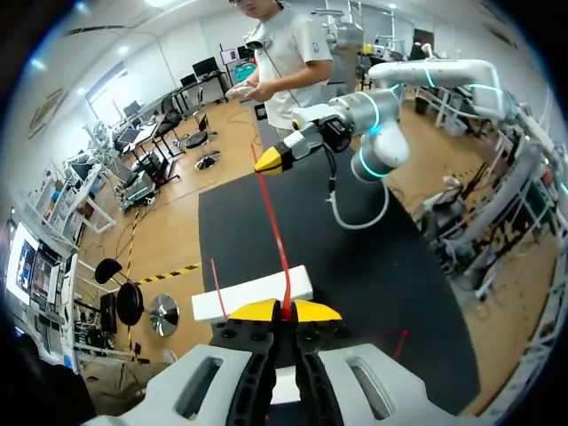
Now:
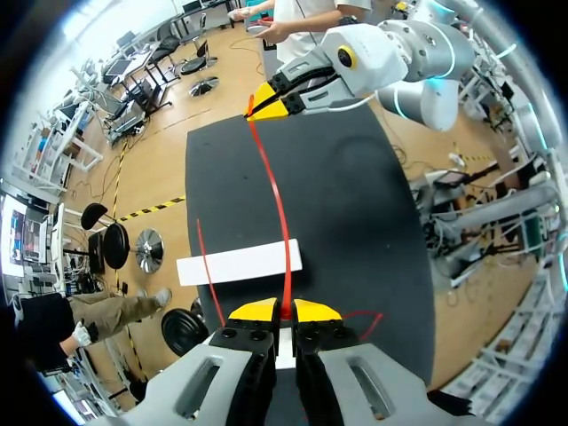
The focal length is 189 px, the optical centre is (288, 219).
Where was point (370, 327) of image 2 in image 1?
[398, 347]
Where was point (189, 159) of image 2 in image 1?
[202, 216]
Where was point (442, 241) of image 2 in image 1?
[456, 260]
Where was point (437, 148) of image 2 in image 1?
[429, 177]
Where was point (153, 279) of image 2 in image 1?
[167, 342]
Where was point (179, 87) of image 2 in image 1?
[185, 161]
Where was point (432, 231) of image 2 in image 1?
[444, 254]
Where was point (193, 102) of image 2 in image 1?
[198, 175]
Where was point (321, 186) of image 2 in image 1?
[322, 225]
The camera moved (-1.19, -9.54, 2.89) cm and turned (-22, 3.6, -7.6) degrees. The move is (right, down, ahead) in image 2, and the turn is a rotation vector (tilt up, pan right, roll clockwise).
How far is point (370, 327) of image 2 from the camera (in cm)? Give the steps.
Match in image 1: (398, 347)
Lens distortion: too large to triangulate
Estimated depth ≈ 42.7 cm
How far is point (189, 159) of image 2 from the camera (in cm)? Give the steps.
Match in image 1: (202, 216)
Lens distortion: too large to triangulate
Estimated depth ≈ 54.5 cm
